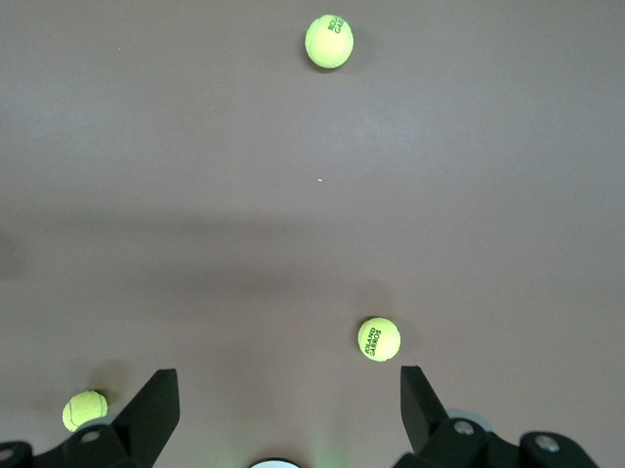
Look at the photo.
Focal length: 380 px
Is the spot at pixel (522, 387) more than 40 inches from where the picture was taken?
Nope.

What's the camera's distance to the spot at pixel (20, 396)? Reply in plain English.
It's roughly 26.7 inches from the lens.

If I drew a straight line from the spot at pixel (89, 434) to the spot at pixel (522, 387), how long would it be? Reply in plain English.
I get 29.2 inches.

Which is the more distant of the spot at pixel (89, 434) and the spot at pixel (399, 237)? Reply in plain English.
The spot at pixel (399, 237), by depth.

